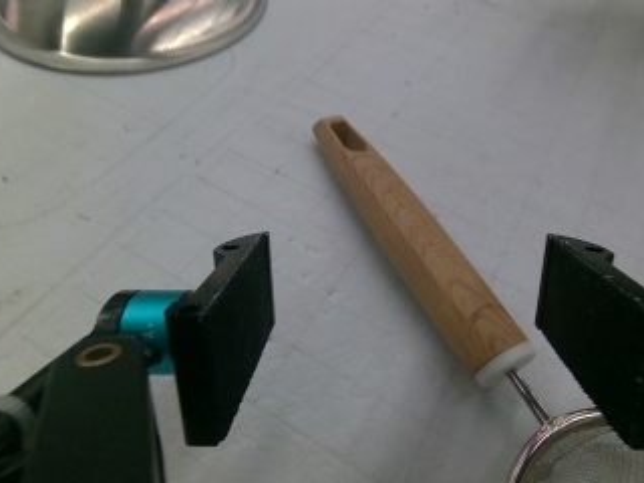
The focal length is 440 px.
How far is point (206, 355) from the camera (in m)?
0.069
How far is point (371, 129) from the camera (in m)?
0.203
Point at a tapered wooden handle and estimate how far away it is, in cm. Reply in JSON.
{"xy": [417, 244], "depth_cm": 14.5}
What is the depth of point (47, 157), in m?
0.176
